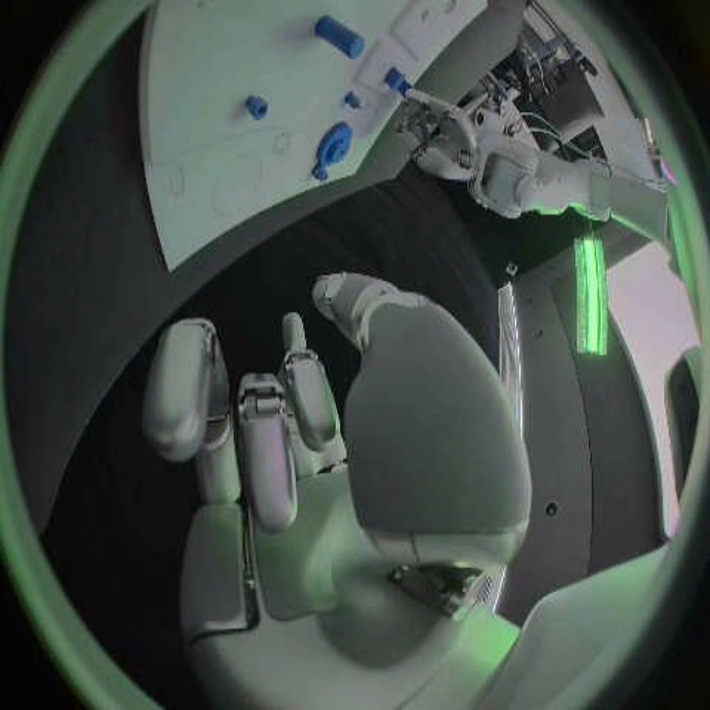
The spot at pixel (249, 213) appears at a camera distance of 0.213 m.
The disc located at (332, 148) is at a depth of 0.219 m.
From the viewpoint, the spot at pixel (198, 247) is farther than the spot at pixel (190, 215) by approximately 0.041 m.
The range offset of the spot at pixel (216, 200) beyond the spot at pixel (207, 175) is 0.031 m.
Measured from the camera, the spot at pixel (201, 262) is 0.209 m away.
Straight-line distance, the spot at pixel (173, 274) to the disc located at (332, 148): 0.241 m.
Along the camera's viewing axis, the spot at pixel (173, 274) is 0.171 m out.
